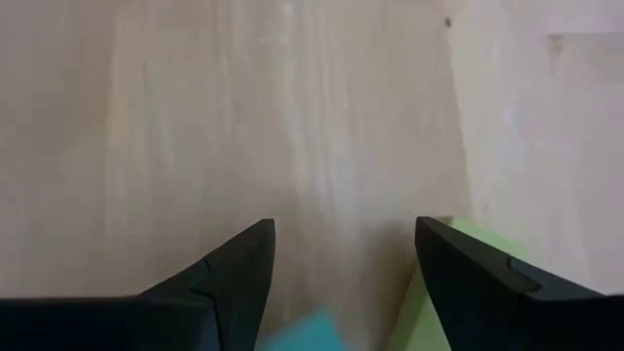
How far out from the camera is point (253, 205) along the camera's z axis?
118mm

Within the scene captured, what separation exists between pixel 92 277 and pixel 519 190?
0.17 m

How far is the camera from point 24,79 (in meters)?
0.12

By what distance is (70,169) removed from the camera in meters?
0.11

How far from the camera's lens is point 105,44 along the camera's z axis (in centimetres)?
12.3

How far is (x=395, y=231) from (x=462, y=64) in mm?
78

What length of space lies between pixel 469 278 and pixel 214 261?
59 millimetres

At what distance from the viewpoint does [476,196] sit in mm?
127

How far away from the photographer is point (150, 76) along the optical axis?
0.402ft

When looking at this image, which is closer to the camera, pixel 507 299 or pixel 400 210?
pixel 507 299

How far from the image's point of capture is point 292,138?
12.4 centimetres

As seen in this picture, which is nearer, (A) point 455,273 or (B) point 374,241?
(A) point 455,273

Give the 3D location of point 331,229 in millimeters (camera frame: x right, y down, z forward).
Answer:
(7, 20, 119)

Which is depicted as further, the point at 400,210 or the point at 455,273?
the point at 400,210

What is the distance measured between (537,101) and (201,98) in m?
0.14

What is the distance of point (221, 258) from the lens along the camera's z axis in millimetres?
74

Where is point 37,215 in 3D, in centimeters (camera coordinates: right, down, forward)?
(-9.7, 1.4, 11.1)

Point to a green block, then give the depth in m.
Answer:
[421,323], 0.109 m
